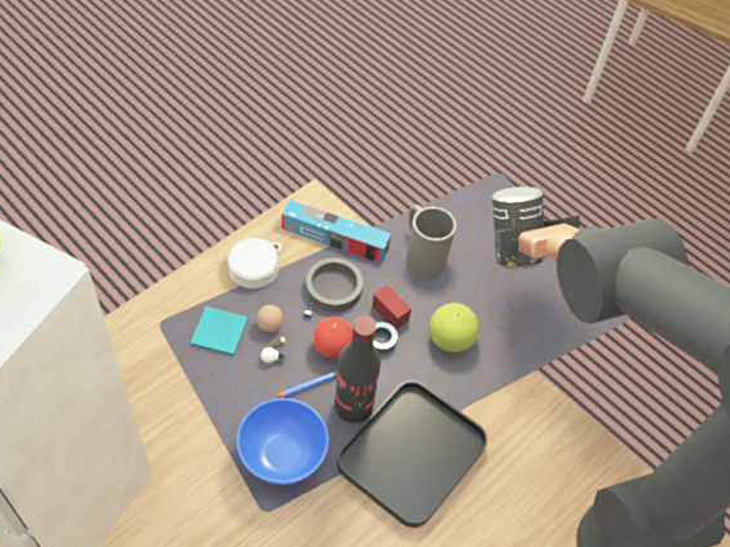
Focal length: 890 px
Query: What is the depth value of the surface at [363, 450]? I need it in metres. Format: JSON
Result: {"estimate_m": 1.32}
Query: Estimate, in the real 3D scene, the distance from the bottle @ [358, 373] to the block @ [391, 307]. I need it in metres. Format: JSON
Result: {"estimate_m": 0.22}
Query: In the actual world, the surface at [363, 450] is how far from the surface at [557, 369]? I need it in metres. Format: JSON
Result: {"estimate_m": 1.30}
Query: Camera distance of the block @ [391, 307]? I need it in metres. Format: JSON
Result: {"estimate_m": 1.43}
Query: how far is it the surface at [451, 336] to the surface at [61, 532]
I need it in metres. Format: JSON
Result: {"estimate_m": 0.63}
